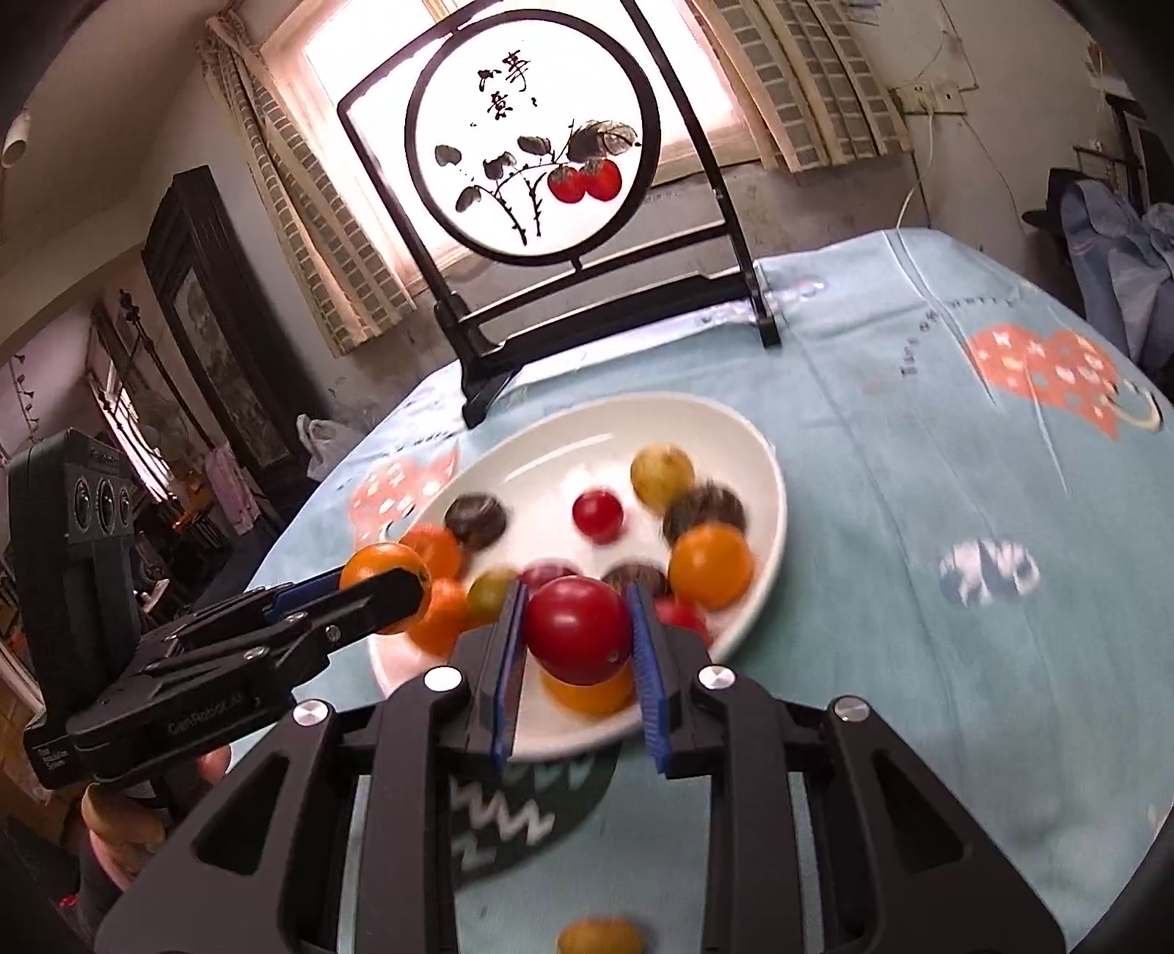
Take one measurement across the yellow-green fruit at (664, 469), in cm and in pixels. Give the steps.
Real size: about 3.6 cm
Endpoints: (636, 495), (684, 452)
Size in pixels = sqrt((684 - 636)^2 + (495 - 452)^2) = 64 px
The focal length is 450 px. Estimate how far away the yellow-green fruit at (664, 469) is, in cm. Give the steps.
Distance = focal length * real size / size in pixels = 450 * 3.6 / 64 = 25.3 cm
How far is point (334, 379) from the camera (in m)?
1.473
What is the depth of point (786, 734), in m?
0.066
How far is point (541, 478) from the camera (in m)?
0.338
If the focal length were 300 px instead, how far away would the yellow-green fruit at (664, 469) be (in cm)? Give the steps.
Distance = focal length * real size / size in pixels = 300 * 3.6 / 64 = 16.9 cm
